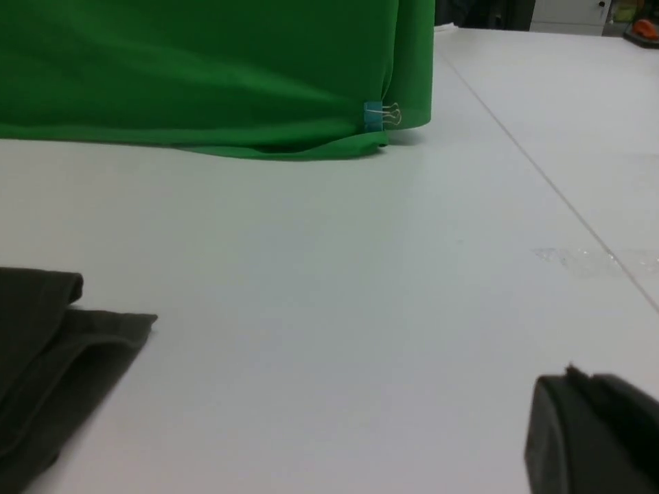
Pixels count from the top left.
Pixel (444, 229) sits 529 mm from the camera.
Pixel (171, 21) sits 601 mm from the camera.
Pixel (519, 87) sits 933 mm from the camera.
